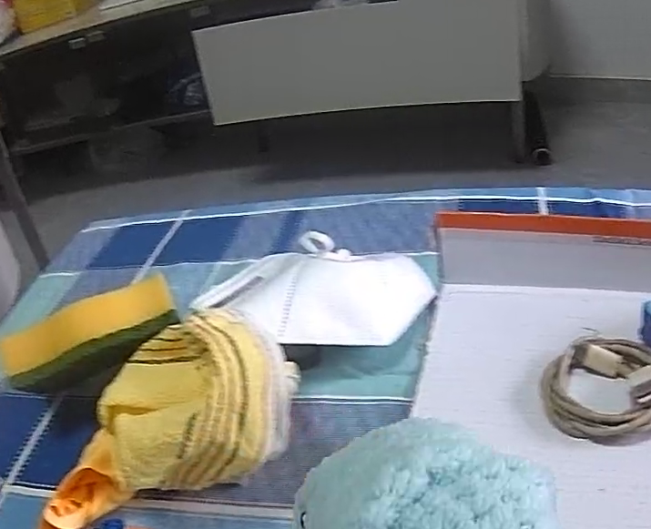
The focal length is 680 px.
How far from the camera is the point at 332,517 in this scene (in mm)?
110

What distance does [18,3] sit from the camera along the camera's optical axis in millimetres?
1535

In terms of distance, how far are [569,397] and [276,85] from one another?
108.8 centimetres

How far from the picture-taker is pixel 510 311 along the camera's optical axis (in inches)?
14.77

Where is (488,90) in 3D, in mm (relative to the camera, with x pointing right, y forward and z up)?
(290, 1217, 331)

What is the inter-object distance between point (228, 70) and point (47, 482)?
1060 millimetres

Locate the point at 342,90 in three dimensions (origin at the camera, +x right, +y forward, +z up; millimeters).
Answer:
(26, 1267, 331)

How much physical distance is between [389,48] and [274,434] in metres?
1.045

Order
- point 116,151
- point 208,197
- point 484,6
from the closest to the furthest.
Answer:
point 484,6 < point 208,197 < point 116,151

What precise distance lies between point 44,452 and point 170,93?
4.188 feet

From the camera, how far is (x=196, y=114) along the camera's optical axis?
145.9 cm

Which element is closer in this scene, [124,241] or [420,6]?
[124,241]

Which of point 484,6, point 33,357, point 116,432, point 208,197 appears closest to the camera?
point 116,432

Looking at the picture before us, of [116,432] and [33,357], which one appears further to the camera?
[33,357]

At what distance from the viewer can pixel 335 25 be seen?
1.191 m

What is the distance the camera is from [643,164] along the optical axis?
132.1 cm

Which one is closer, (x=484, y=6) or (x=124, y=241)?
(x=124, y=241)

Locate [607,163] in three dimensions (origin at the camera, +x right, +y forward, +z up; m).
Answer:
(0.583, 1.345, 0.231)

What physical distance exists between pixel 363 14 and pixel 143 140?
2.381 ft

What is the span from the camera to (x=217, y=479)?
28.9 centimetres

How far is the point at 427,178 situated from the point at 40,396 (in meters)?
1.084

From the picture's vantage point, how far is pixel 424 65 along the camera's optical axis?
1.210 m

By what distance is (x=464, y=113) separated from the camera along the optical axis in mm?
1617
